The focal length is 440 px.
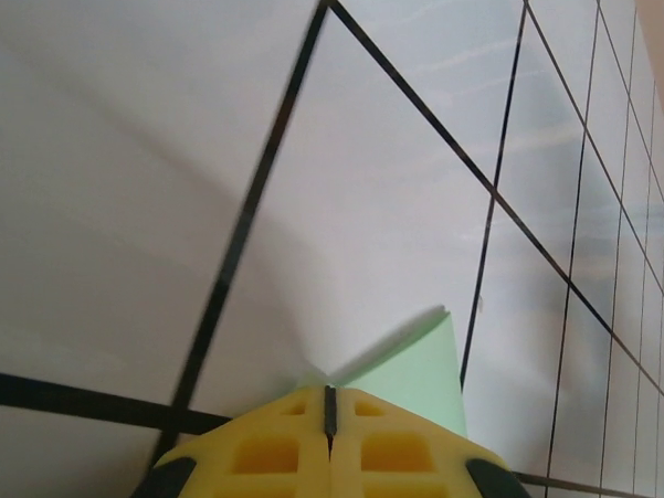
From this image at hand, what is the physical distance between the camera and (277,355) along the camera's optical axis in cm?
9.2

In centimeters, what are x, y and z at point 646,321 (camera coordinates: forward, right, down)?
(39.3, 28.3, 6.5)

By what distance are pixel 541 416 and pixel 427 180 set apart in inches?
5.37

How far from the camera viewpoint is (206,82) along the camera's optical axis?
82 millimetres

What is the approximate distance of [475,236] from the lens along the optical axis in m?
0.16

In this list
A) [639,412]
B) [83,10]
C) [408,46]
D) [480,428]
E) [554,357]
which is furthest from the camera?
[639,412]

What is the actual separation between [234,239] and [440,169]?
81mm

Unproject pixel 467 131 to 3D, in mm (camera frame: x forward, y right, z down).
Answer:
(156, 48, -42)

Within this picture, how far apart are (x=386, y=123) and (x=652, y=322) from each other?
1.397 feet

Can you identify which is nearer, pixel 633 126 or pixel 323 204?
pixel 323 204

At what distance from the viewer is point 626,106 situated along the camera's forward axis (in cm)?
35.6

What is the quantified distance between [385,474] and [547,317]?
0.18 metres

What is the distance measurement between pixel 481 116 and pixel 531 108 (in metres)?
0.06

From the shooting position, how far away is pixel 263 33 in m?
0.09

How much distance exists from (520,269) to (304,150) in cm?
12.8

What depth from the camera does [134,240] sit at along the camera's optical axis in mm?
71

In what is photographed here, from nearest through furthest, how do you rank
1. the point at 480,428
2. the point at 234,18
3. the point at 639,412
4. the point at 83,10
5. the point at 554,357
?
the point at 83,10 → the point at 234,18 → the point at 480,428 → the point at 554,357 → the point at 639,412

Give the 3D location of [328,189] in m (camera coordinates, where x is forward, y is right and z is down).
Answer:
(0.105, -0.001, -0.014)

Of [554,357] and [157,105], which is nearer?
[157,105]

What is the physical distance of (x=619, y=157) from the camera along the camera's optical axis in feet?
1.08

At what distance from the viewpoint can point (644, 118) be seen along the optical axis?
1.334 ft

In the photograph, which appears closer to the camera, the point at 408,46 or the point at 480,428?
the point at 408,46

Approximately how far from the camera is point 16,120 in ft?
0.20
